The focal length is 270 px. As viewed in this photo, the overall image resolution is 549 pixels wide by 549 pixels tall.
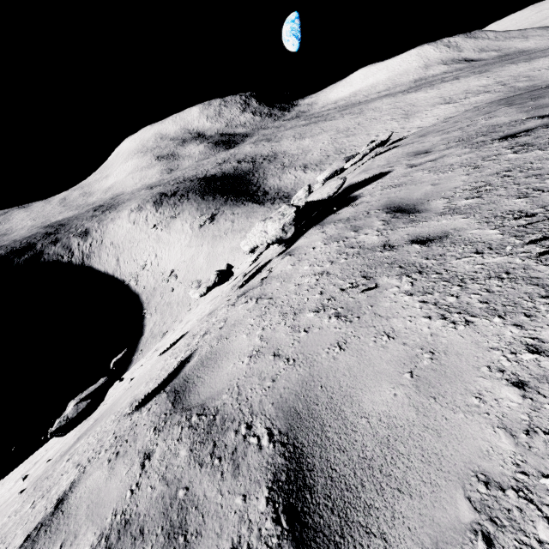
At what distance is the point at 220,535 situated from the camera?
139cm

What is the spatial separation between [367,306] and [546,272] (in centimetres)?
127

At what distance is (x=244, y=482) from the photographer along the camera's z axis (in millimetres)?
1574

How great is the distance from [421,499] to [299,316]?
5.88ft

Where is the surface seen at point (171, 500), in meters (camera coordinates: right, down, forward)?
(-0.63, 1.38, 1.67)

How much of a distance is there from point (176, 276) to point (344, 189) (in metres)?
49.0

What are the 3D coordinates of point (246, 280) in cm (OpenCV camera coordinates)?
(-62, 14, 612)

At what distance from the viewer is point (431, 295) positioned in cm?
228

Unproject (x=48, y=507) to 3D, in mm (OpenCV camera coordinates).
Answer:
(-1784, 1838, 2166)

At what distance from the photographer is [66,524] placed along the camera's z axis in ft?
5.88

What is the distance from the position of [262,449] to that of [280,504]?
0.34m

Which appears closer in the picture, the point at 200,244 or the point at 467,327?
the point at 467,327

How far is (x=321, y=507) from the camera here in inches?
51.5

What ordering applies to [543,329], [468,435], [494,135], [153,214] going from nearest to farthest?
[468,435], [543,329], [494,135], [153,214]

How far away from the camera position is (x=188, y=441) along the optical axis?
2.02 metres

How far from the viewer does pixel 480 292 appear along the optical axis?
2064 mm

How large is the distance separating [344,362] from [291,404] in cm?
49

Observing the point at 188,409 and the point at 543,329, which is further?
the point at 188,409

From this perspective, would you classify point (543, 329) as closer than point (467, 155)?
Yes

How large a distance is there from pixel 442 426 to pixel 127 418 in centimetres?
301

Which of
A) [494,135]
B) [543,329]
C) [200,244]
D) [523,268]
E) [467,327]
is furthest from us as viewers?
[200,244]

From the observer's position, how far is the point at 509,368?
58.8 inches

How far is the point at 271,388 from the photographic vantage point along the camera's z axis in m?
2.13
